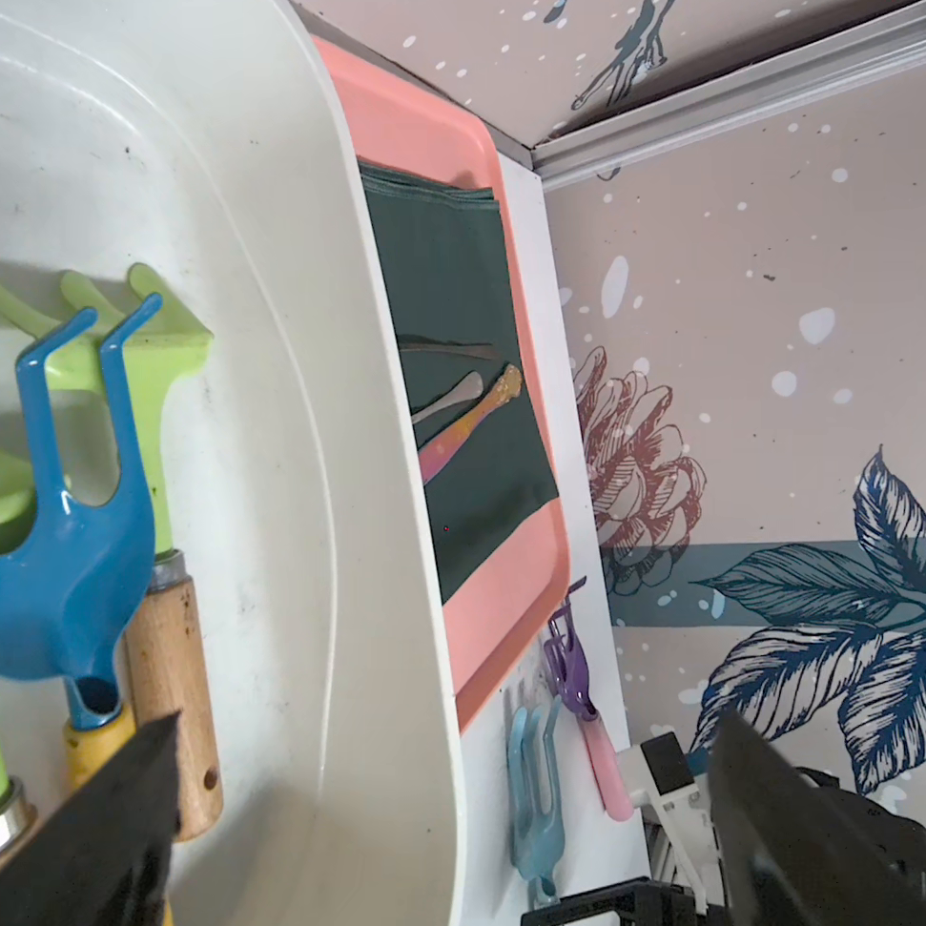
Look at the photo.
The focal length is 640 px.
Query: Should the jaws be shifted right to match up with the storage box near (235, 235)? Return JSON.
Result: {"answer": false}
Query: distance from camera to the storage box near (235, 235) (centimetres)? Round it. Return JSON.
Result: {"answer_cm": 27}
